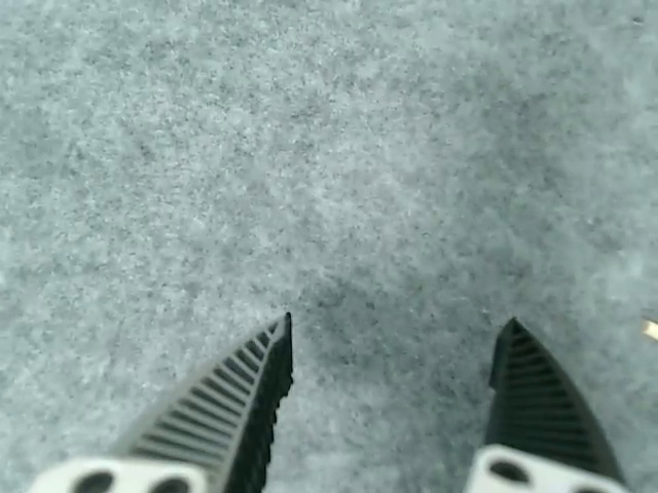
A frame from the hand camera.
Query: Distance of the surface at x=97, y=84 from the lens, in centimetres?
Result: I'd say 15.3 cm.
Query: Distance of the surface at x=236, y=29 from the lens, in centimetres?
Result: I'd say 15.5 cm.
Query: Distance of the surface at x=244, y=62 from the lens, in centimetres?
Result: I'd say 15.4 cm.
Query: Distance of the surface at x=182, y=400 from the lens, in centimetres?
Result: I'd say 9.3 cm.
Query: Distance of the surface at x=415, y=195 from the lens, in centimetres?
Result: I'd say 15.1 cm.
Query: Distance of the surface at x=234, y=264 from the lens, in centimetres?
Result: I'd say 14.9 cm.
